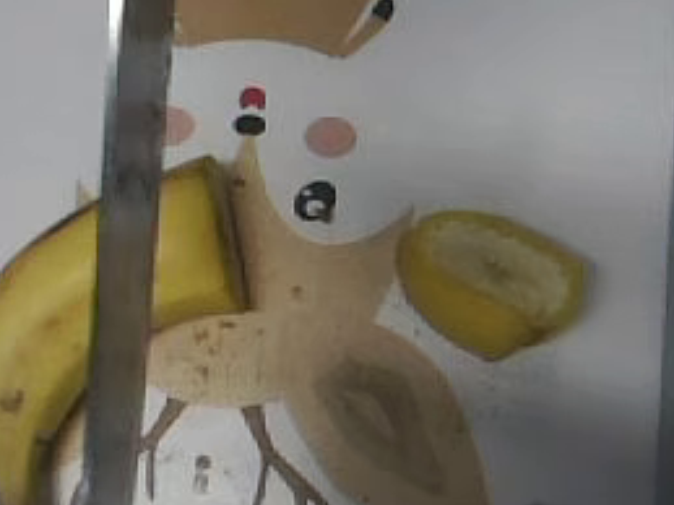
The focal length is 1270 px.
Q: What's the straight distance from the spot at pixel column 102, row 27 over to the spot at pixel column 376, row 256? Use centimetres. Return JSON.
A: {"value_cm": 9.7}
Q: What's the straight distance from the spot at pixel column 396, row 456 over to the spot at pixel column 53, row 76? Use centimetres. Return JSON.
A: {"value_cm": 13.6}
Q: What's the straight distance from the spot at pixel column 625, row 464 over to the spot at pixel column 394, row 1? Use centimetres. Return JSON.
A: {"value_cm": 13.0}
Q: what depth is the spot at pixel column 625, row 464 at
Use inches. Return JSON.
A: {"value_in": 12.2}
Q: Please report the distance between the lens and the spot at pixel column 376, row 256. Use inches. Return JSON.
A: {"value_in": 12.7}
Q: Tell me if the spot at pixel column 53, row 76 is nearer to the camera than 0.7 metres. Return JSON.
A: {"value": true}
